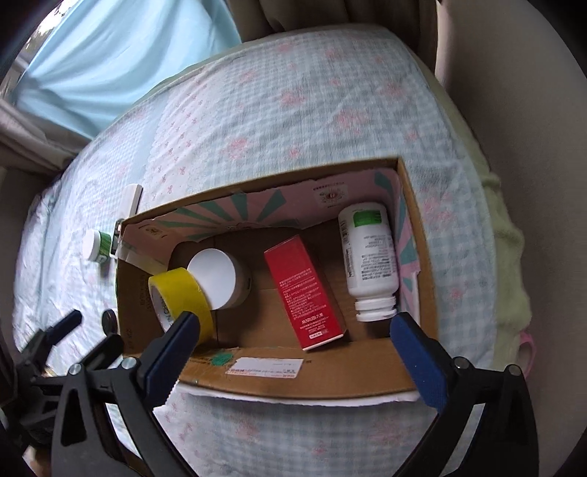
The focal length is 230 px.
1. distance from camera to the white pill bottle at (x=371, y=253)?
186 mm.
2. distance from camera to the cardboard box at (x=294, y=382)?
153 mm.
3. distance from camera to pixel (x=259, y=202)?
199 mm.
